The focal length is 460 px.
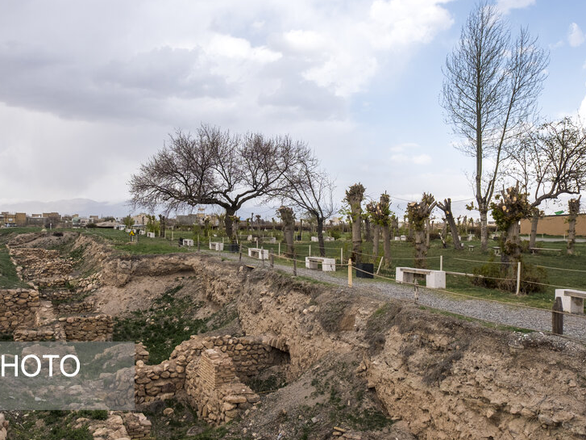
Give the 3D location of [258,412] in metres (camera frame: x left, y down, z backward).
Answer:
(0.75, 4.09, -9.73)

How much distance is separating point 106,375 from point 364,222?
33020 millimetres

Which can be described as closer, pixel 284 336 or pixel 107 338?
pixel 284 336

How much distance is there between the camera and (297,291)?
1359cm

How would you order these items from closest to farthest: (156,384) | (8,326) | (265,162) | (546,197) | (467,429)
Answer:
(467,429) < (156,384) < (8,326) < (546,197) < (265,162)

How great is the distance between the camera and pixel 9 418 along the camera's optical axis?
27.5 ft

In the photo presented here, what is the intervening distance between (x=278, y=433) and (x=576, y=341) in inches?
206

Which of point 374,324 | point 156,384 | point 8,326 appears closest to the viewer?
point 374,324

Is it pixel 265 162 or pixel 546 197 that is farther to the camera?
pixel 265 162

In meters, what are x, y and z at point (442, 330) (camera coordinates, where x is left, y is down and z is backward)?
(-2.58, 1.92, -8.24)

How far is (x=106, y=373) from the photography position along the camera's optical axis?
12.3 metres

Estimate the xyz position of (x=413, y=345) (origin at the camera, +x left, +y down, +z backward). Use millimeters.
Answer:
(-2158, 2271, -8499)

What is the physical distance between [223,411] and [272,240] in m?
30.3

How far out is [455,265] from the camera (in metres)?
22.1

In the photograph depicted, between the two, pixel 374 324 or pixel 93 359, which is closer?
pixel 374 324

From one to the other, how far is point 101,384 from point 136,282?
31.2 ft

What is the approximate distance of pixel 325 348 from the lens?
35.4ft

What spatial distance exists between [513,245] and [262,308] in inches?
318

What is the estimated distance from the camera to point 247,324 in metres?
14.9

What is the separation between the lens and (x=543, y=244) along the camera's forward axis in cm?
3328

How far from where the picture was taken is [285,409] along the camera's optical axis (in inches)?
364

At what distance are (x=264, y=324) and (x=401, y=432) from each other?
6.70 metres

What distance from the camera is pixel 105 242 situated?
29.7 meters
